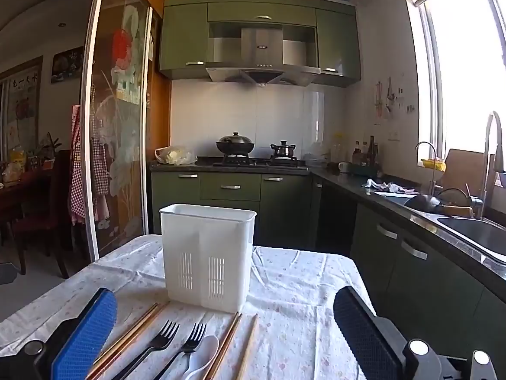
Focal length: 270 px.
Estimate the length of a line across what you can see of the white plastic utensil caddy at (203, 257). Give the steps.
True span: about 16.4 cm
Edge pixels: (199, 305), (208, 206)
Span in the image = sqrt((208 - 199)^2 + (305 - 206)^2) = 99 px
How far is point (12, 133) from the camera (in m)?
2.749
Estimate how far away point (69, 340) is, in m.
0.072
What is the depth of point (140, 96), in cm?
177.6
